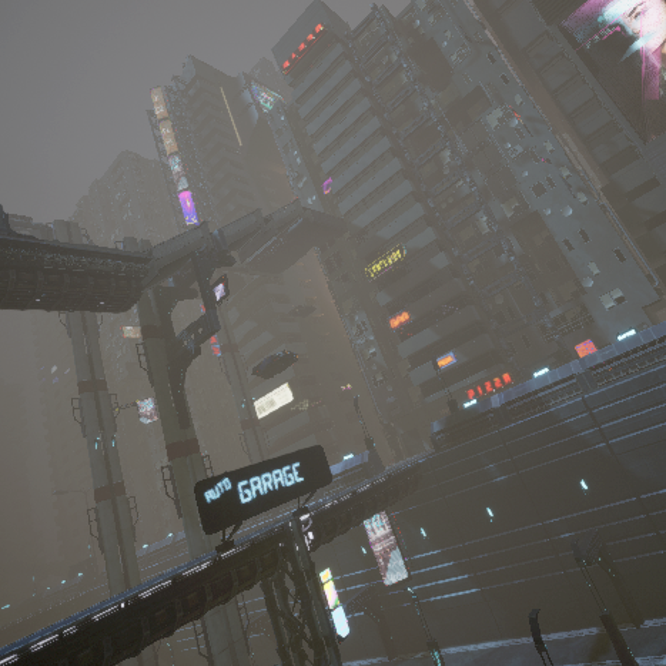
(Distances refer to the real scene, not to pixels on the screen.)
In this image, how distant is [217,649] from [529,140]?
46.3m

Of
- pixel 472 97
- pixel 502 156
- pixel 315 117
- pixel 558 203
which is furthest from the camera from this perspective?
pixel 315 117

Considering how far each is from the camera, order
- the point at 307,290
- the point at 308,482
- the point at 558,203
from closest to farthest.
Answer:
the point at 308,482 → the point at 558,203 → the point at 307,290

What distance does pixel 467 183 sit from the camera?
140 ft

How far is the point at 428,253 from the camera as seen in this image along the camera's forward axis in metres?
45.1

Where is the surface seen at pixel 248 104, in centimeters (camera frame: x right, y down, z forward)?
(-1361, -3724, 7164)

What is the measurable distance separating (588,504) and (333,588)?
1583 cm

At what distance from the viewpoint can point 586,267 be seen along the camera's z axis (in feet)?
125

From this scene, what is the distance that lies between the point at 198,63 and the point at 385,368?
63535mm

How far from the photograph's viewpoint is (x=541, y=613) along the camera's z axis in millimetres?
29868

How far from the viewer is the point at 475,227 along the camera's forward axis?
4469 centimetres

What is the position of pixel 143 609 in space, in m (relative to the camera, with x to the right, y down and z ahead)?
(-6.88, 10.02, 18.62)

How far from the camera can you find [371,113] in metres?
49.3

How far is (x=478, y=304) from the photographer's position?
139 ft

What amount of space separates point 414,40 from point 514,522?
1946 inches

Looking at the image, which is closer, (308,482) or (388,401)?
(308,482)

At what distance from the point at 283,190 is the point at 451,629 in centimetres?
6471

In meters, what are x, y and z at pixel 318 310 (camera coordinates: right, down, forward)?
(-1.99, -3.75, 69.05)

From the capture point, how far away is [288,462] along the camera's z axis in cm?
2336

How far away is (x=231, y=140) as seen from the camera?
241 ft

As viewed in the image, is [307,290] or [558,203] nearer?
[558,203]

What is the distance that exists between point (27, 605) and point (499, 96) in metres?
99.5

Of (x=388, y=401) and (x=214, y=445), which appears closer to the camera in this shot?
(x=388, y=401)
